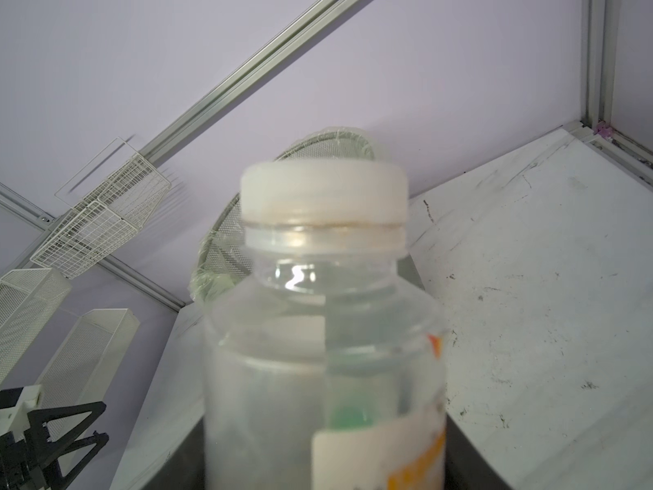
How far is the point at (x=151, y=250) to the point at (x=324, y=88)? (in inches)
25.0 in
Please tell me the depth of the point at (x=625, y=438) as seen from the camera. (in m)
0.280 m
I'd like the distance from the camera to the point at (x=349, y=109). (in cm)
53.9 cm
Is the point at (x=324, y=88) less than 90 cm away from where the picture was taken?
yes
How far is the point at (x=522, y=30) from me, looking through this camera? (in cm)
46.1 cm
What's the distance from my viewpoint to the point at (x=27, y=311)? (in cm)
51.5 cm
